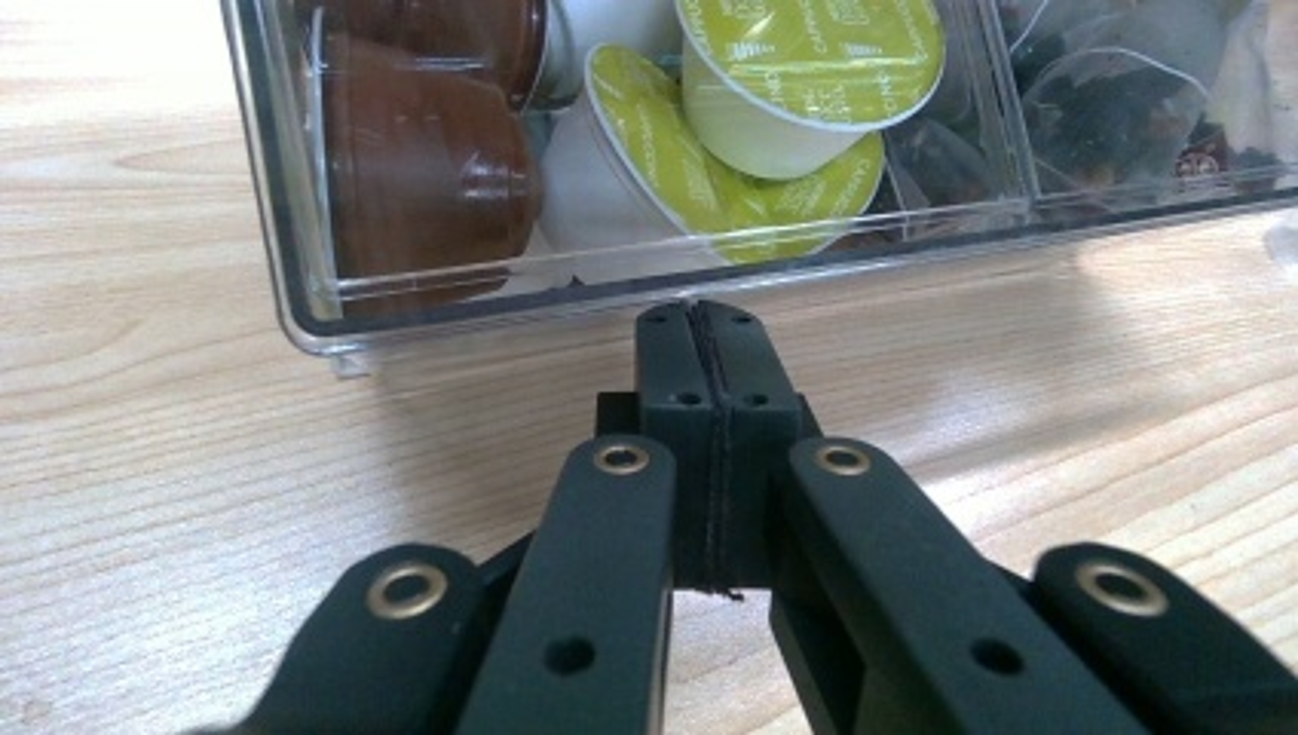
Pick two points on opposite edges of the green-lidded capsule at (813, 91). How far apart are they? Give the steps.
Physical span ≈ 4.5 cm
Edge pixels: (684, 91), (929, 91)
Span in pixels = 929 − 684 = 245 px
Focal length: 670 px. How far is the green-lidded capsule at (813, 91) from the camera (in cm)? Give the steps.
Depth = focal length × physical span ÷ span in pixels = 670 × 4.5 ÷ 245 = 12.3 cm
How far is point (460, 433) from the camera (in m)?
0.167
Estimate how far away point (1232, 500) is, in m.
0.201
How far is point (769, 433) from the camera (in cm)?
8.7
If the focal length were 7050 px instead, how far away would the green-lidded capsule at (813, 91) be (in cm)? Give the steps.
Depth = focal length × physical span ÷ span in pixels = 7050 × 4.5 ÷ 245 = 129.5 cm
